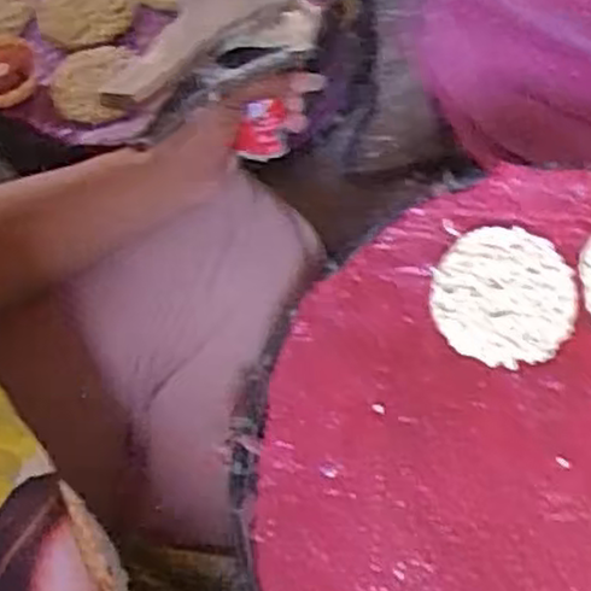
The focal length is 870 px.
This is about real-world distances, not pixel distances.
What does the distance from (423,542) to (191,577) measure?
0.146 metres

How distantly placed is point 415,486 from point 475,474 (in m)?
0.031

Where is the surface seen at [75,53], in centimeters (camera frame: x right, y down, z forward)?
(-17.9, -19.7, 71.2)

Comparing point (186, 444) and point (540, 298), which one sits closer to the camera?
point (540, 298)

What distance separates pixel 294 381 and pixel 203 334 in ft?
0.309

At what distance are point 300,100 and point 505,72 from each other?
33.3 cm

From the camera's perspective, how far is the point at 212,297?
1.755 ft

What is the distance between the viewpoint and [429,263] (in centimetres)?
49.0

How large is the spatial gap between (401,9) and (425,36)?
47mm

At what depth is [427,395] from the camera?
0.461 m

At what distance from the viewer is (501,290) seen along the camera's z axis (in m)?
0.475

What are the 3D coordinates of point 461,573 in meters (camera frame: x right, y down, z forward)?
(0.080, 0.133, 0.423)

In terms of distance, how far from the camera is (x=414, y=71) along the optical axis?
797 millimetres

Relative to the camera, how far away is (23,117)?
0.693m

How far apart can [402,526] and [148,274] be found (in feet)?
0.687

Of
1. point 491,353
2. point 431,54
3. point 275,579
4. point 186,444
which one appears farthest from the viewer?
point 431,54

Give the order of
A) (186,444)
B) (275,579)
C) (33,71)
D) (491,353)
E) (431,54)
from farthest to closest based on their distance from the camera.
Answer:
(431,54), (33,71), (186,444), (491,353), (275,579)

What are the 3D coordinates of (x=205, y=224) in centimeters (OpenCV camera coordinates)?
(-5.4, -4.3, 53.0)

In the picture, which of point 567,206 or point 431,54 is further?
point 431,54

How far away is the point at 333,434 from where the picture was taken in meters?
0.452

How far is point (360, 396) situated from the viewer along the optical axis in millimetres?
460

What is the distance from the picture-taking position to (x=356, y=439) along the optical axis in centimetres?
45.2

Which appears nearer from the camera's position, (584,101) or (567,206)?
(567,206)
